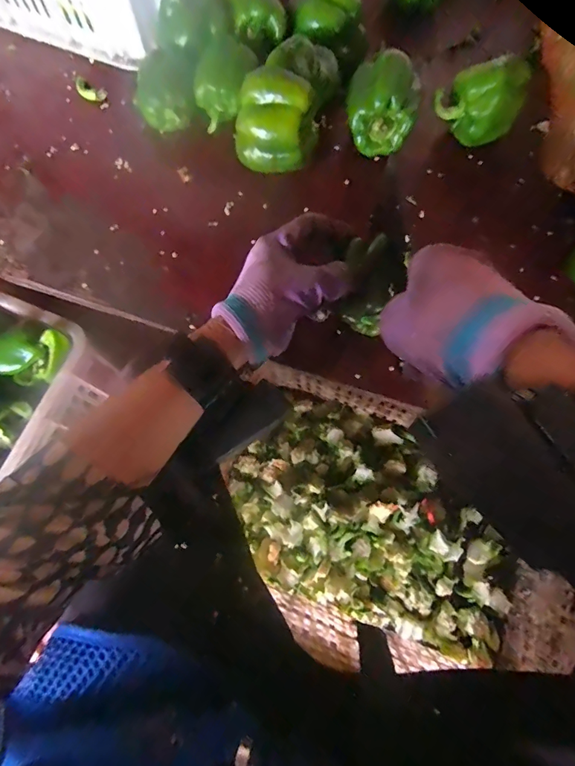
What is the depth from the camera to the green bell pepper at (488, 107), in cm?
41.6
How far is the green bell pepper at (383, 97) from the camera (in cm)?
41.2
